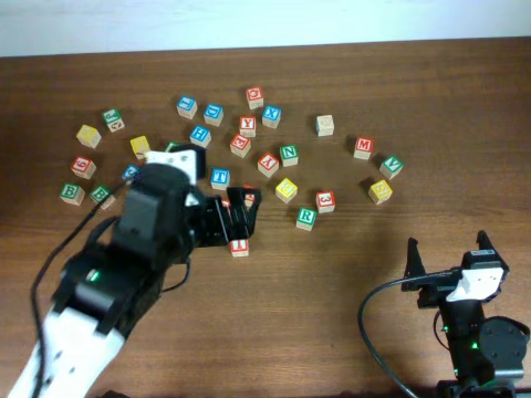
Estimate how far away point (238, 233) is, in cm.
62.6
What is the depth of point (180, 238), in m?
0.568
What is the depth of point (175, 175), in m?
0.522
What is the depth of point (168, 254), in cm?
54.7
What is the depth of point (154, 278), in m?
0.500
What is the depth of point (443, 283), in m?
0.704
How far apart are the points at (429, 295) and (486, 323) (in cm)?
10.1
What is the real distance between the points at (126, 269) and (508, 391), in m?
0.517
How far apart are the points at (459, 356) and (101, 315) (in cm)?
47.4
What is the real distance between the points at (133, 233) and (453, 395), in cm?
46.1
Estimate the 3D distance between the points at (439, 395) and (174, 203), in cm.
47.2
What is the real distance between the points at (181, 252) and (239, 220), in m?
0.083
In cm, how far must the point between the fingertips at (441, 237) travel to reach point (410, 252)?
5.5
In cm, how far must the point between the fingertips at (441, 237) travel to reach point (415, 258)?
7.3
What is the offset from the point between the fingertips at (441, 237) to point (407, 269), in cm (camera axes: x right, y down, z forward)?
-5.6, 4.8, -1.1
